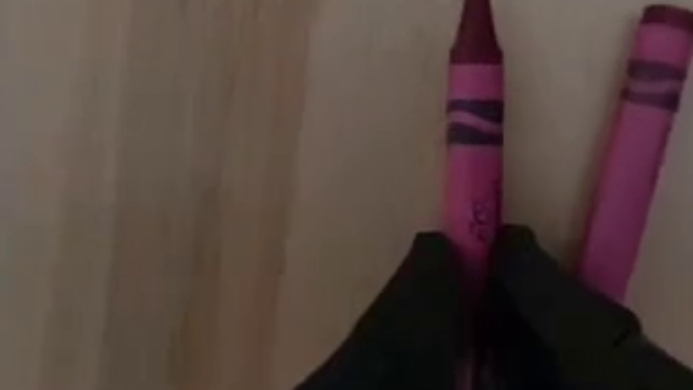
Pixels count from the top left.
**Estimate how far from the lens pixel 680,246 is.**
I'd say 3.8 inches.

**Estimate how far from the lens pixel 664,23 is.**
I'd say 3.5 inches.

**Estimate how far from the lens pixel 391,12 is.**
I'd say 3.8 inches.

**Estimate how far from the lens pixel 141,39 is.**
I'd say 4.0 inches.

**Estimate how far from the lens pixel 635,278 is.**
I'd say 3.9 inches.

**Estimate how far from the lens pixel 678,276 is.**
I'd say 3.9 inches.

